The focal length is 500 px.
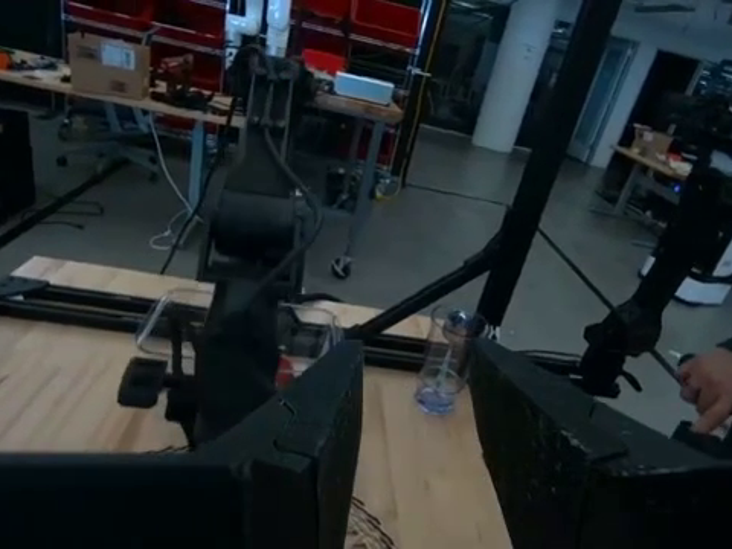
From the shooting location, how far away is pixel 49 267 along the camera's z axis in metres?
0.853

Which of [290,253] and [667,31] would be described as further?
[667,31]

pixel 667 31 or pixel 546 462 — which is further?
pixel 667 31

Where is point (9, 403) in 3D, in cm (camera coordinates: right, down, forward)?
(-41.9, 15.2, 58.5)

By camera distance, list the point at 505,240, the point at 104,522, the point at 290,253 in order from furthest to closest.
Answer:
1. the point at 505,240
2. the point at 290,253
3. the point at 104,522

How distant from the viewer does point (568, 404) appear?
72 mm

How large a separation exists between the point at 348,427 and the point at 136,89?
2901 mm

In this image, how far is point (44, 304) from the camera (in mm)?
747

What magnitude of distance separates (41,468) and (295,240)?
36.9 centimetres

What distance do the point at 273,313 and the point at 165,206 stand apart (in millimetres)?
3287

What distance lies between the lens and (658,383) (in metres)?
2.663

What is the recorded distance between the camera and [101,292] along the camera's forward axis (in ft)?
2.633

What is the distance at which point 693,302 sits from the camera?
3772mm

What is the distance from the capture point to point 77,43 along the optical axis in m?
2.437

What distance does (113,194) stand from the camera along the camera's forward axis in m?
3.371

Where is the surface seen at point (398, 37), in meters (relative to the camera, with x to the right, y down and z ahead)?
(0.273, -1.962, 4.080)

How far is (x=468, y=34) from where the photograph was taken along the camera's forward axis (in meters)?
5.308

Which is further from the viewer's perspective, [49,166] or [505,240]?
[49,166]

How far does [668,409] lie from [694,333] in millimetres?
1145

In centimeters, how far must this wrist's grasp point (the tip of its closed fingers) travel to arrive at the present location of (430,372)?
63.1

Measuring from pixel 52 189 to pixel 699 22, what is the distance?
5779 millimetres

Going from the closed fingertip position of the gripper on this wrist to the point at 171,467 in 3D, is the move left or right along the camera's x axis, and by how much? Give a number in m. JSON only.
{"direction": "left", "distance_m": 0.027}

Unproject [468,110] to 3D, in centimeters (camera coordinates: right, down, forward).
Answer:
(117.9, -187.5, 562.5)

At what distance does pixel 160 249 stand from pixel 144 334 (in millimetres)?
2417

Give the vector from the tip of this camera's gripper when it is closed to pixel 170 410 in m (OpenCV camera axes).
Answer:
(-0.189, 0.102, 0.335)

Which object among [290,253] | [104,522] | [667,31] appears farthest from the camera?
[667,31]

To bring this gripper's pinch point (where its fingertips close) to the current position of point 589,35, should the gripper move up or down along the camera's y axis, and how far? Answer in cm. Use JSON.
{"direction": "up", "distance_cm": 30.6}
